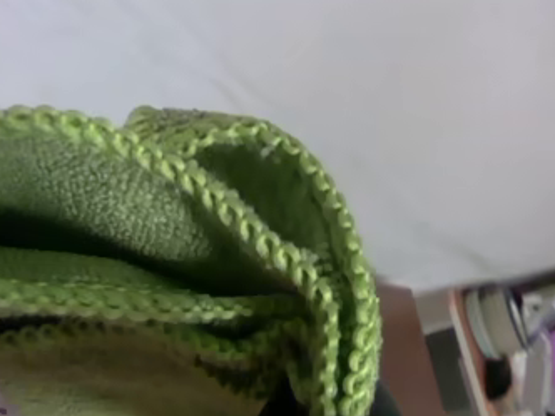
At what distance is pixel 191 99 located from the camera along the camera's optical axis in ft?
1.152

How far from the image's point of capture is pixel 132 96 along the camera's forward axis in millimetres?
334

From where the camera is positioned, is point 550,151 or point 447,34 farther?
point 550,151

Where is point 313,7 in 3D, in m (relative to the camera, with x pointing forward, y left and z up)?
(0.297, -0.020, 0.111)

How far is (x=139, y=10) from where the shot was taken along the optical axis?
273 mm

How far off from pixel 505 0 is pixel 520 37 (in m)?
0.051

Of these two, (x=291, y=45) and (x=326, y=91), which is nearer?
(x=291, y=45)

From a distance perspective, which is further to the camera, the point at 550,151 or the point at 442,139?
the point at 550,151

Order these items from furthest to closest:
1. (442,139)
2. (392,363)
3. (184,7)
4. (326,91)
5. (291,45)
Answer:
(392,363) > (442,139) > (326,91) > (291,45) > (184,7)

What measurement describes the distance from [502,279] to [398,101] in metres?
1.157

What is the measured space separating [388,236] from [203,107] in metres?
0.451

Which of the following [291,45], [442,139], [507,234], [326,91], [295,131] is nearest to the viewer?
[291,45]

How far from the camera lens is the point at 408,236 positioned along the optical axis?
778mm

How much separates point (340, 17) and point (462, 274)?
3.267 ft

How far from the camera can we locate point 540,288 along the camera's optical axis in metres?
1.587

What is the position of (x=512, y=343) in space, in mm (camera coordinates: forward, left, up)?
(1330, -595, -343)

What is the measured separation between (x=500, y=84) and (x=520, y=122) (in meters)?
0.098

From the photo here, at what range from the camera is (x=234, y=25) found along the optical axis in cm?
29.8

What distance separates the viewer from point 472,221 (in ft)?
2.582

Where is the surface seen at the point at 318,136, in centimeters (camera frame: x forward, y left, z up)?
(43.5, -3.3, 5.8)

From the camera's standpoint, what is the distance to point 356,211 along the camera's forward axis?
2.030 ft

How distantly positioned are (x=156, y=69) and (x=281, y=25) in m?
0.076

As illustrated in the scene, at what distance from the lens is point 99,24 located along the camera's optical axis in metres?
0.275
